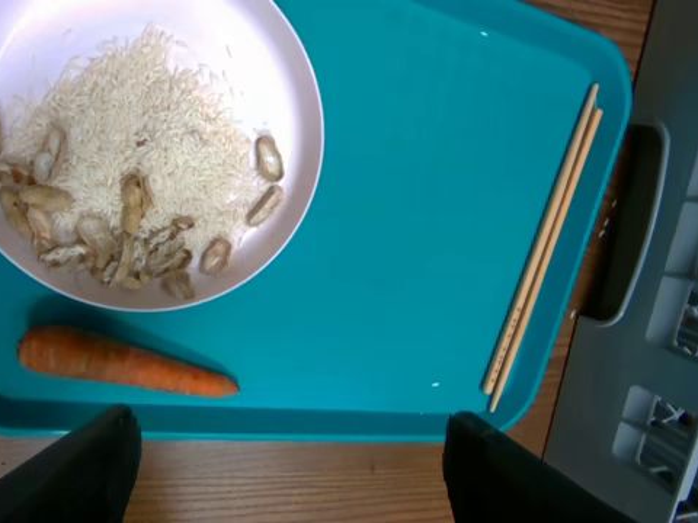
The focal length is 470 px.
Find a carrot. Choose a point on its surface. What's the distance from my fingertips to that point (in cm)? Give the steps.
Where the fingertips would meet: at (288, 430), depth ≈ 9.5 cm
Carrot: at (61, 350), depth ≈ 24.7 cm
Forward = object depth - fingertip depth = 24.7 - 9.5 = 15.2 cm
Right of the fingertips ≈ -12.1 cm
Down from the fingertips ≈ 1.2 cm
Distance = sqrt(forward^2 + right^2 + down^2) = sqrt(15.2^2 + (-12.1)^2 + 1.2^2) = 19.5 cm
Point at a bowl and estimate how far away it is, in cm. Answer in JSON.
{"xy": [16, 41], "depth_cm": 22.3}
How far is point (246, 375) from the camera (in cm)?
31.3
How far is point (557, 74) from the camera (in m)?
0.322
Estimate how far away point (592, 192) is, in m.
0.342
